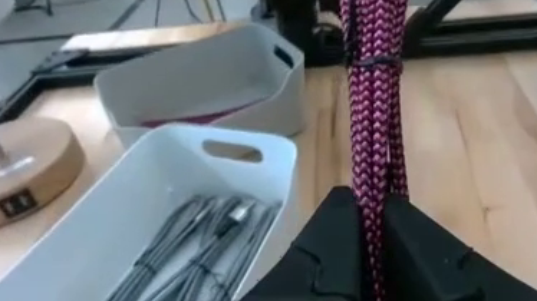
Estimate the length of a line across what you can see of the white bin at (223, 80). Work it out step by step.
Real span ≈ 21.4 cm
Edge pixels: (98, 90), (303, 78)
Span in the image = √((303 - 98)² + (90 - 78)²) = 205 px
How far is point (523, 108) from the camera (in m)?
0.50
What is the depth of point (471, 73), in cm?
56.4
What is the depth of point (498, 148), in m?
0.45
